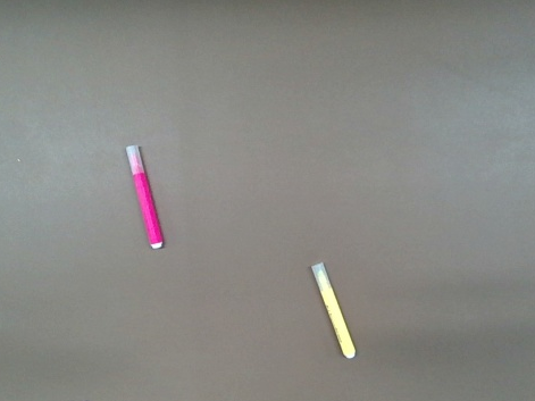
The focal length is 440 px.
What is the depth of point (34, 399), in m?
0.606
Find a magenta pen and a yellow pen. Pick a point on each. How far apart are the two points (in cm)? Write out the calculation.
Magenta pen: at (145, 197), depth ≈ 56.1 cm
Yellow pen: at (333, 311), depth ≈ 57.2 cm
Offset in the image plane ≈ 28.3 cm
Depth offset = 57.2 - 56.1 = 1.1 cm
Straight-line distance = √(offset in the image plane² + depth offset²) = √(28.3² + 1.1²) = 28.3 cm
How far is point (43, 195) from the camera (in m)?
0.571
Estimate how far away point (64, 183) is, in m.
0.568
